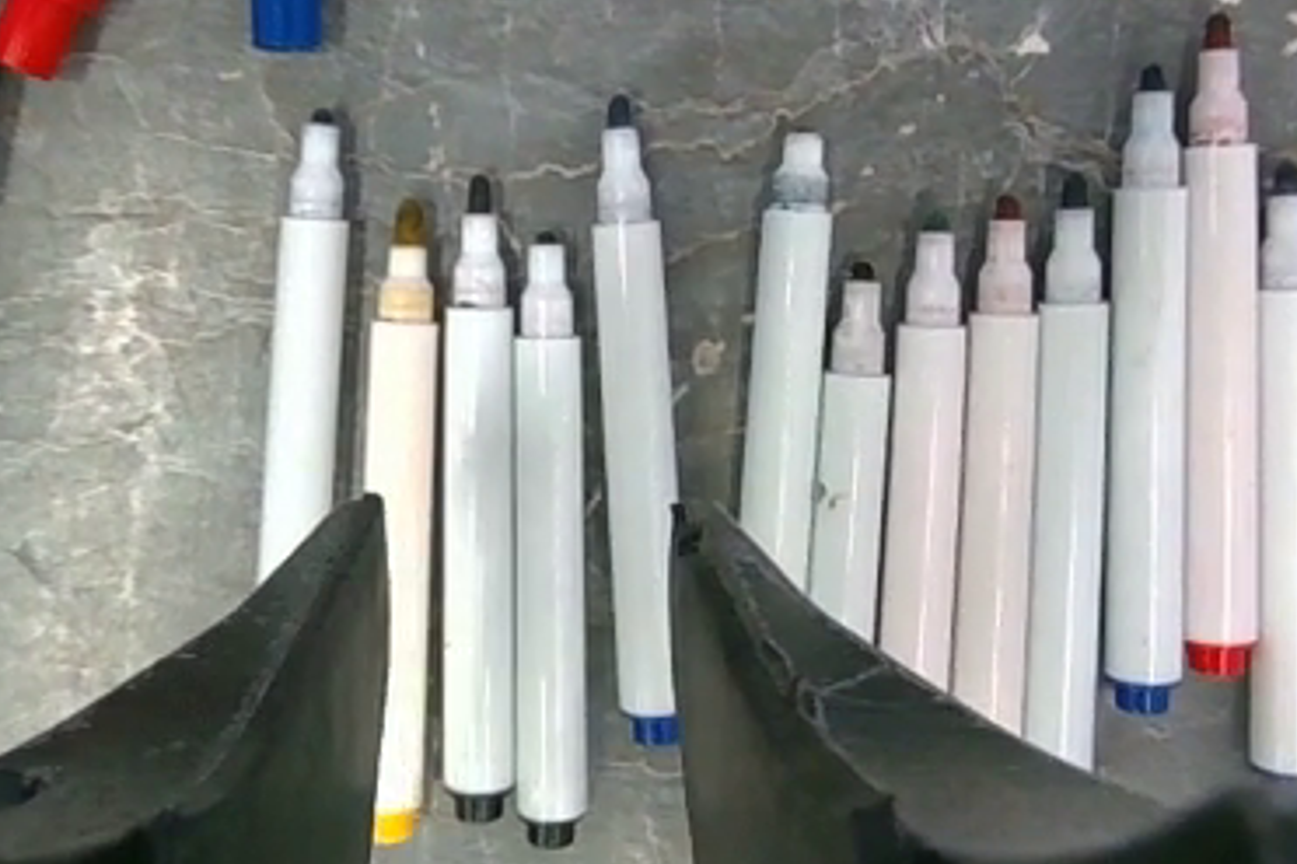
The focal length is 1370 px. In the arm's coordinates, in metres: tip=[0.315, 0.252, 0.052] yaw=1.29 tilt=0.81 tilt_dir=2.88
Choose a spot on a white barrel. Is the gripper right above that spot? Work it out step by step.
White barrel: pixel (480, 334)
Where the gripper would land: (535, 498)
Offset right in the picture ~ -0.007 m
Offset up in the picture ~ 0.022 m
Picture right, in the arm's axes = (cos(yaw), sin(yaw)) = (cos(1.29), sin(1.29)) = (0.277, 0.961)
Picture up, in the arm's axes = (-sin(yaw), cos(yaw)) = (-0.961, 0.277)
Move = offset right * picture right + offset up * picture up = -0.007 * (0.277, 0.961) + 0.022 * (-0.961, 0.277) = (-0.023, -0.001) m
New position = tip + move = (0.315, 0.252) + (-0.023, -0.001) = (0.292, 0.251) m
Length of the move = sqrt((-0.023)**2 + (-0.001)**2) = 0.023 m
Lined up (within 0.02 m)? 0.023 >= 0.02, so no
